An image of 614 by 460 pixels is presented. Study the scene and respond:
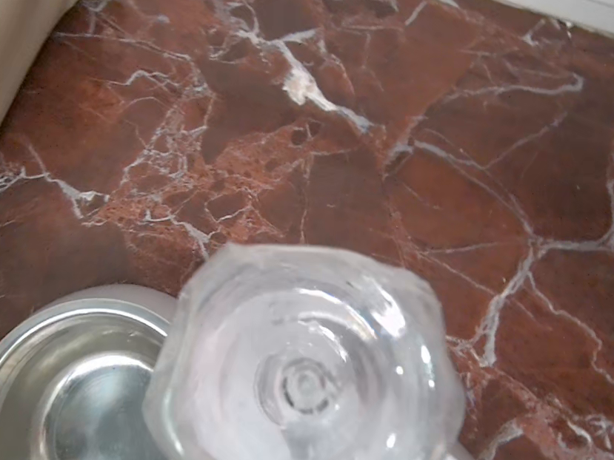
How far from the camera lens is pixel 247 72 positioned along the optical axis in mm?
347

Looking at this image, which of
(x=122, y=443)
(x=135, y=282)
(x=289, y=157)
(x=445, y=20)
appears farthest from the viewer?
(x=445, y=20)

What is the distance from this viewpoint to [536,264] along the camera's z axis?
32.3 centimetres

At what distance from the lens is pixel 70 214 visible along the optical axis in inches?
12.44

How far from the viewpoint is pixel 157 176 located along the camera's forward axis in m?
0.33

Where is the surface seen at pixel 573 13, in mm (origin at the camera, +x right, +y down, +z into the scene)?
(180, -135, 370)

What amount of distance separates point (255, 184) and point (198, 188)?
3.8cm

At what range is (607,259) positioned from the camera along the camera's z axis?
1.069 ft

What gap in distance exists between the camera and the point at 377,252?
320 mm

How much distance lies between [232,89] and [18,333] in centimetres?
19.5

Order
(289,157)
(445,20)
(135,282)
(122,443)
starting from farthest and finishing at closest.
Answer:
(445,20)
(289,157)
(135,282)
(122,443)

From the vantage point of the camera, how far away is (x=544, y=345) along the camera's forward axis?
310 mm

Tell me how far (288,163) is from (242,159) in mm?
30

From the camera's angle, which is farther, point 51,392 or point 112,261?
point 112,261

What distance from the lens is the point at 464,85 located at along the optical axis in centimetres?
35.2

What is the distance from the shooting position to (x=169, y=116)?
1.104ft

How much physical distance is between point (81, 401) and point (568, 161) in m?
0.34

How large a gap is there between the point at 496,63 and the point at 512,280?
13.8 centimetres

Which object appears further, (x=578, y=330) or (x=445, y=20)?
(x=445, y=20)

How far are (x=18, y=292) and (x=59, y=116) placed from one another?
0.372ft

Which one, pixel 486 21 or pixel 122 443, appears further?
pixel 486 21

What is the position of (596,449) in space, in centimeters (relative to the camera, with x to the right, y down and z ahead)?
(16.8, 12.1, 29.6)

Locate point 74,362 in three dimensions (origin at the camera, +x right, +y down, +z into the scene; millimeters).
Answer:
(-141, 75, 286)
